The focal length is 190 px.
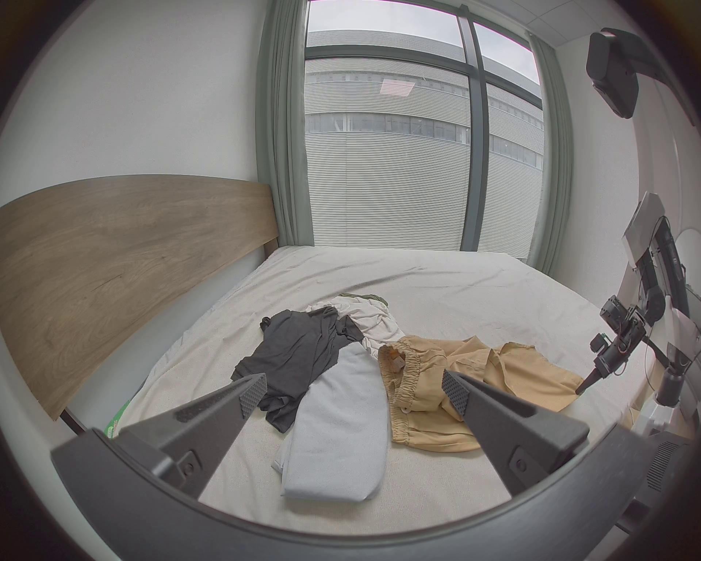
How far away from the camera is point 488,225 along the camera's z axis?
4.547 ft

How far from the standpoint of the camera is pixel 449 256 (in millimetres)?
1252

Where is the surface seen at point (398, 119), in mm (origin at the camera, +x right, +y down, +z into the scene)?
(369, -1231, 1156)

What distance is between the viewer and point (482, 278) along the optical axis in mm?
886

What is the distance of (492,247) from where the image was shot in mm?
1459

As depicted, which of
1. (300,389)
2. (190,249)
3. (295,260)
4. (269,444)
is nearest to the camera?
(269,444)

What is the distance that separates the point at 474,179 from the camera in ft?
4.20

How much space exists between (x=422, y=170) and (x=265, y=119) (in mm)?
1232

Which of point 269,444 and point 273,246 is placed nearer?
point 269,444

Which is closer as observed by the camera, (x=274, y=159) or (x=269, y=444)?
(x=269, y=444)

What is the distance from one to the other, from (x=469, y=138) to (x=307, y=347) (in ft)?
6.25

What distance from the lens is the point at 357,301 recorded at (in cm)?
62.2

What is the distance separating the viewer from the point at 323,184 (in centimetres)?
135.4

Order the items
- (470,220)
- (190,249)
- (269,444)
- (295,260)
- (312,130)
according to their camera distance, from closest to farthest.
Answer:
1. (269,444)
2. (190,249)
3. (295,260)
4. (312,130)
5. (470,220)

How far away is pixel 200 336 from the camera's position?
443mm

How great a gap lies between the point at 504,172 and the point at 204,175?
2.08m

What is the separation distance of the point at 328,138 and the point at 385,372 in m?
1.54

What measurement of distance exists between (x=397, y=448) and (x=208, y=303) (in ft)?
2.58

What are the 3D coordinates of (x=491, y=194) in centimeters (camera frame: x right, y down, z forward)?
(118.4, -72.7, 127.7)

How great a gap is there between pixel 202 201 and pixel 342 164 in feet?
3.44

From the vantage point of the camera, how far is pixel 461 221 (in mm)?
1472

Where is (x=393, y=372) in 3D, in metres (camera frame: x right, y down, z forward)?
(0.087, 0.187, 0.357)

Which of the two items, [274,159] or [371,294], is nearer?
[371,294]
